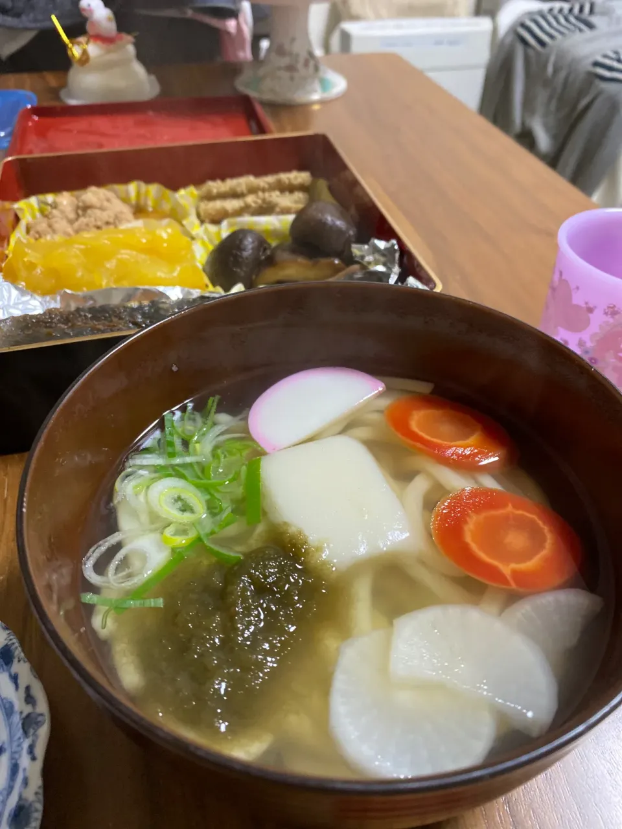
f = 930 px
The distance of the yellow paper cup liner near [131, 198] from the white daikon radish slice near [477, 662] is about 25.8 cm.
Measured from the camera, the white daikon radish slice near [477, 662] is 21.3 cm away.
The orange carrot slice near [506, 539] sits 24.1 cm from the camera.
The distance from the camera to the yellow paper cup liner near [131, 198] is 39.1 cm.
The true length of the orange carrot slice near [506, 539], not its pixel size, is 4.1 cm.
